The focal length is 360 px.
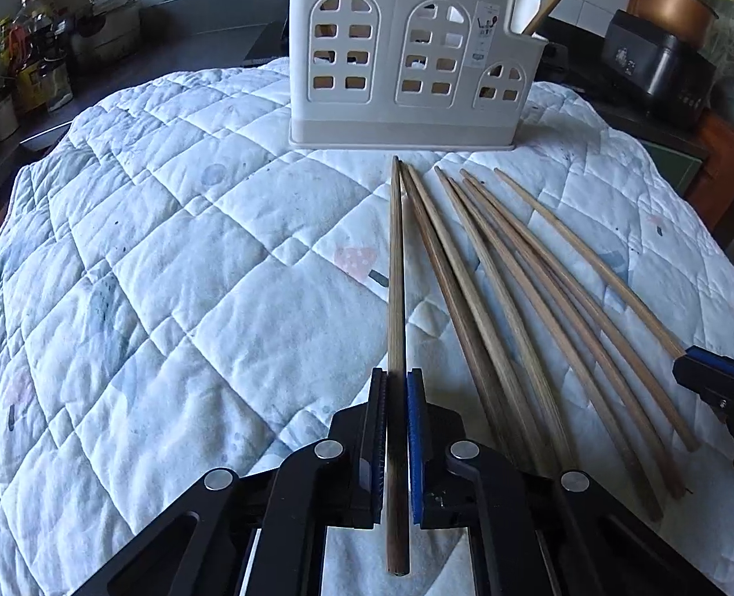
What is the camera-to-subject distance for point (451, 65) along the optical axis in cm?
20.4

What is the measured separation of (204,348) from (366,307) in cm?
7.6

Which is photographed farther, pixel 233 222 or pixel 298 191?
pixel 298 191

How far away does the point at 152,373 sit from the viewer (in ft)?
0.444

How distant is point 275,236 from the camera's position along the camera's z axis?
0.189 m

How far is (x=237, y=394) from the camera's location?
0.135 metres

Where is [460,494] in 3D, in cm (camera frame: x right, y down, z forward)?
(1.9, 4.2, 6.7)

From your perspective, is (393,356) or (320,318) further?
(320,318)

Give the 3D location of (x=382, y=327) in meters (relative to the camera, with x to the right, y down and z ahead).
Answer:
(0.007, 0.013, 0.159)

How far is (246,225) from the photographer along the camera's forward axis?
0.634ft

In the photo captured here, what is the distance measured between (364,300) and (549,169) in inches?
8.30

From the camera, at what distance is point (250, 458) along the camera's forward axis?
0.120 m

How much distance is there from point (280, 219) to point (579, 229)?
0.652ft

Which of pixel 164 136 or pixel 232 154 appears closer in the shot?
pixel 232 154

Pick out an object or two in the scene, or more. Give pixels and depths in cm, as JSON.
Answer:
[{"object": "white utensil holder", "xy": [411, 59], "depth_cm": 19.9}, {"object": "white quilted cloth", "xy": [162, 261], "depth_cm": 17.4}]

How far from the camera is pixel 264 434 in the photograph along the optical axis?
0.126 meters

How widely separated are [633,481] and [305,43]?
11.99 inches

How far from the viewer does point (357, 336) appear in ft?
0.509
